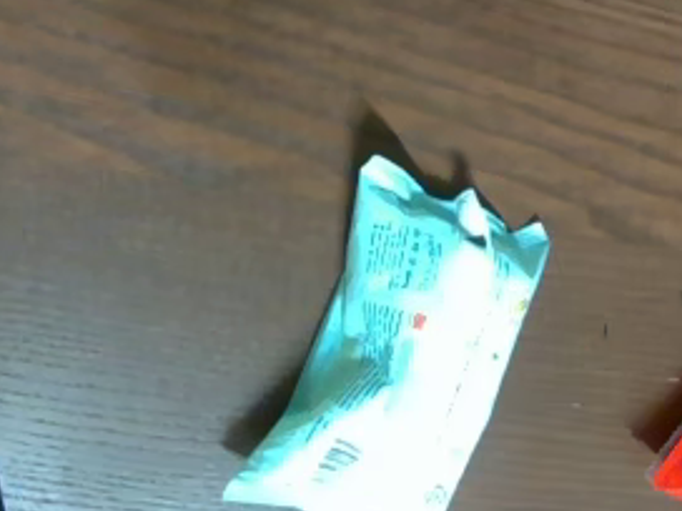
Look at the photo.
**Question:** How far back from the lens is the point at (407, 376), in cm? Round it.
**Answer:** 28

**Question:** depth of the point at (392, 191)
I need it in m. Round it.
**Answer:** 0.28

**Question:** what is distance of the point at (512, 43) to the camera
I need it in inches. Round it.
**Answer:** 12

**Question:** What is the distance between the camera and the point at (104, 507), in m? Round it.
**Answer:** 0.29

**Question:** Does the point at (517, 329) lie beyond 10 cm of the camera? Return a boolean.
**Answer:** true

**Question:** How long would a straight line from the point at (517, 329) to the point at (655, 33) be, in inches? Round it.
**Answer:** 5

